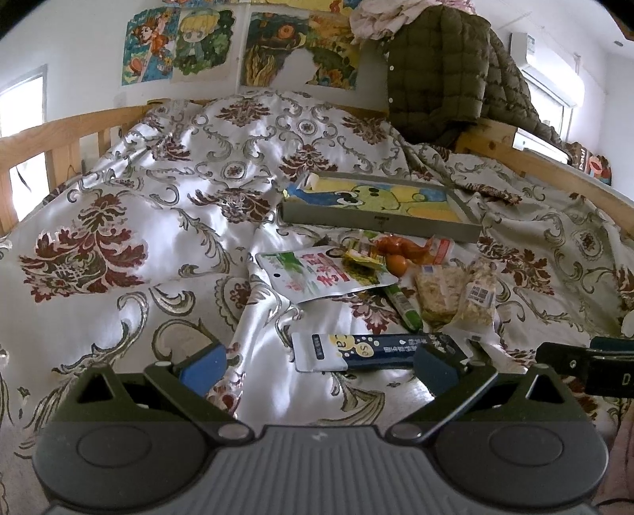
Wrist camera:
1. For this photo, is the green stick @ (404, 307) or pixel (275, 105) closer to the camera?
The green stick @ (404, 307)
2. What distance is pixel (400, 129) from the camera at? In meters, please.
0.988 m
3. Straight-line distance, the bedspread @ (159, 198) to pixel (469, 251)? In meters, please.
0.506 m
4. Looking at this photo, what's the depth of the olive quilted jacket @ (448, 67)? In meters, please.
0.751 m
5. Find the distance between pixel (257, 245) and the camera. In meters, please.
0.360 m
